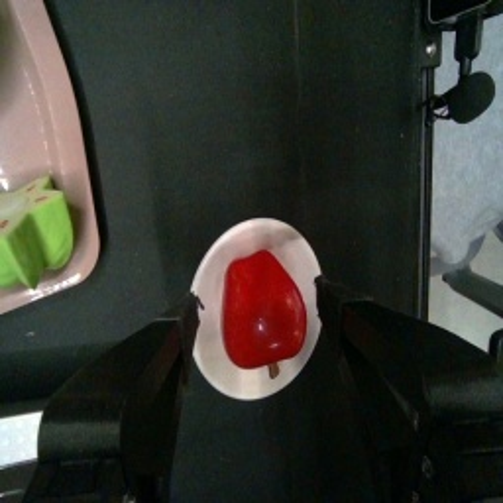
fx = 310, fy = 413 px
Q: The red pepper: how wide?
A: Approx. 4.8 cm
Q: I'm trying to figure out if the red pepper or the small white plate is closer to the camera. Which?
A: The red pepper
